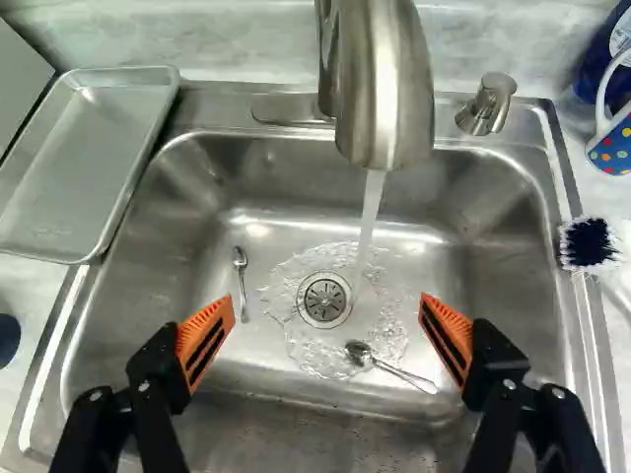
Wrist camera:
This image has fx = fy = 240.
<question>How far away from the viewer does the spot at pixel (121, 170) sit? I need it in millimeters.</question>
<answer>334 mm</answer>
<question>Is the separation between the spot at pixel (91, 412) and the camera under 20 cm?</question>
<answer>yes</answer>
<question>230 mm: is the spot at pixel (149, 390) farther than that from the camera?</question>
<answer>no</answer>
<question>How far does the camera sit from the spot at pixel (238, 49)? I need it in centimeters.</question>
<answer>35 cm</answer>
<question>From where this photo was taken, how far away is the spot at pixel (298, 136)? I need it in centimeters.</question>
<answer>34 cm</answer>
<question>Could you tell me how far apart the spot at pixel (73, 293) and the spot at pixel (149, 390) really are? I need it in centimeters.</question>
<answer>30 cm</answer>
